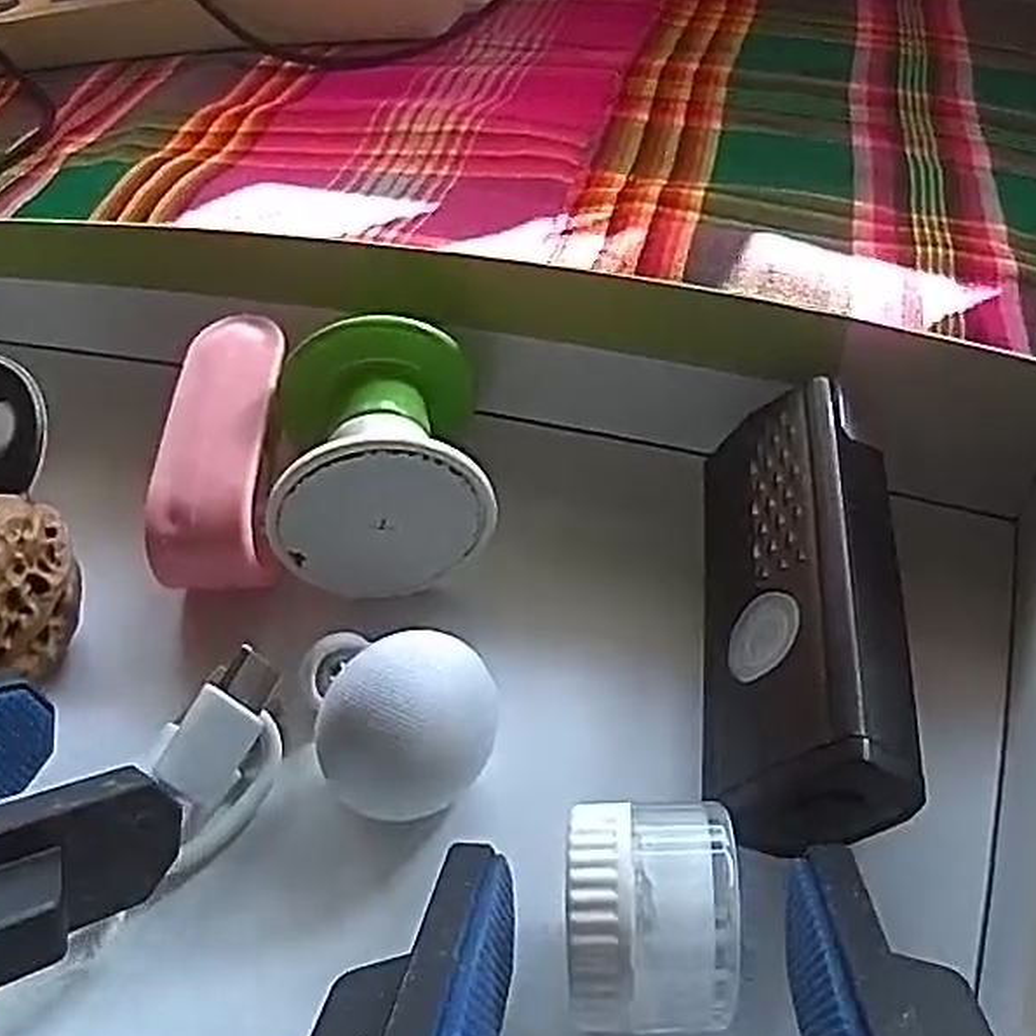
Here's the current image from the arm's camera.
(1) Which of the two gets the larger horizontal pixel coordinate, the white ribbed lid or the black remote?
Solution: the black remote
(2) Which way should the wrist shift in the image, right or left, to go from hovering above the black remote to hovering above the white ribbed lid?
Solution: left
